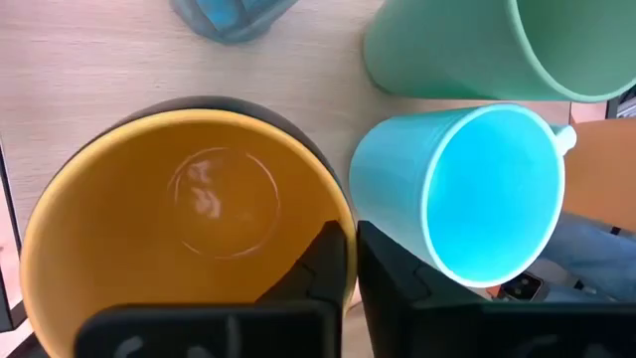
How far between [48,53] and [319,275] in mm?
178

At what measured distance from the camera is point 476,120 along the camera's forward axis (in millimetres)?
159

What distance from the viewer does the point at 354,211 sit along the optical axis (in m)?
0.224

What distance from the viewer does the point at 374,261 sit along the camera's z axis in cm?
7.8

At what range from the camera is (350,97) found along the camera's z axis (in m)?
0.208

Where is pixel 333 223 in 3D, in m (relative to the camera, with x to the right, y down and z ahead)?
(0.004, 0.013, 0.102)

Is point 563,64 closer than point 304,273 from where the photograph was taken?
No

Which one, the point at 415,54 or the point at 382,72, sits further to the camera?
the point at 382,72

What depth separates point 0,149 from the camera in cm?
15.1

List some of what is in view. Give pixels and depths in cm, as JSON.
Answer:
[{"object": "dark mug", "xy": [189, 224], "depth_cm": 14.8}]

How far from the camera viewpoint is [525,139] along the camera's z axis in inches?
6.42

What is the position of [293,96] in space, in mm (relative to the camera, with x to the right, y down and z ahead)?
(-16, -52, 196)

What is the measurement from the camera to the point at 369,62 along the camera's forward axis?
0.665ft

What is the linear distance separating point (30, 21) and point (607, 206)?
0.345 meters

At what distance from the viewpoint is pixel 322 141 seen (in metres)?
0.207

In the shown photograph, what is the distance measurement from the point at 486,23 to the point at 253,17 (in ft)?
0.408

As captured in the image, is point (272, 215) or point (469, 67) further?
point (272, 215)
